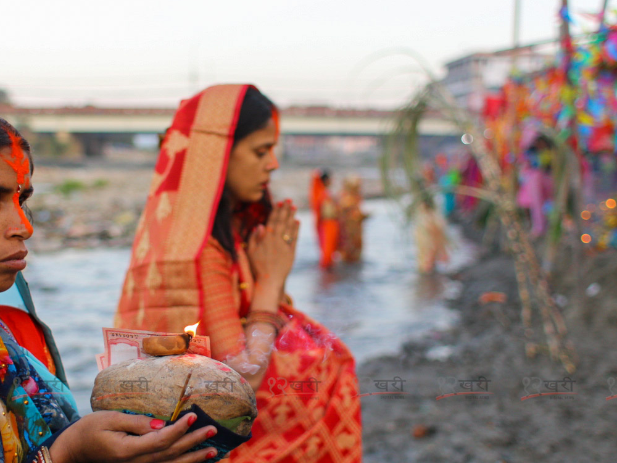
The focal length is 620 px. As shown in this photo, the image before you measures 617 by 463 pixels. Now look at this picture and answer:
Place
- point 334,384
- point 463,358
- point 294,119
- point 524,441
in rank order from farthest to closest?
point 294,119, point 463,358, point 524,441, point 334,384

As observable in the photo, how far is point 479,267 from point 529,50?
169 inches

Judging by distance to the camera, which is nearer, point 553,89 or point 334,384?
point 334,384

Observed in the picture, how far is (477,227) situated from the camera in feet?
46.0

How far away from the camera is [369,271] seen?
11550 millimetres

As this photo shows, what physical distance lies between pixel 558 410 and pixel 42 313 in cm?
602

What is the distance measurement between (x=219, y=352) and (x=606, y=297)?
5.84 metres

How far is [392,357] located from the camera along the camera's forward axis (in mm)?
6119

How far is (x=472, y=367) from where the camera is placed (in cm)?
553

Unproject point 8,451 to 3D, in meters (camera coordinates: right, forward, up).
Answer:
(-0.58, 1.16, -0.42)

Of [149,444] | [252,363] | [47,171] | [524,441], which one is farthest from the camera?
[47,171]

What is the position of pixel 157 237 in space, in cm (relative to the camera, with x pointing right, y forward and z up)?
(-51, 205, -2)

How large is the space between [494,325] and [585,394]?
7.35 feet

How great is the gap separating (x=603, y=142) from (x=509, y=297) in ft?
8.13

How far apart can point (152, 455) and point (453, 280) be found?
993 centimetres

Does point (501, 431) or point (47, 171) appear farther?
point (47, 171)

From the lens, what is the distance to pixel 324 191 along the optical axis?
467 inches

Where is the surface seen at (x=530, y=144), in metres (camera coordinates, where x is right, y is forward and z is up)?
(3.38, 9.96, 1.35)

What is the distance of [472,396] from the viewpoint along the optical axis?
4896mm

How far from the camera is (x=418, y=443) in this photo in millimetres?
4166

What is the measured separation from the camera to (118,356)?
3.82 ft

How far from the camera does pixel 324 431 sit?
205 centimetres
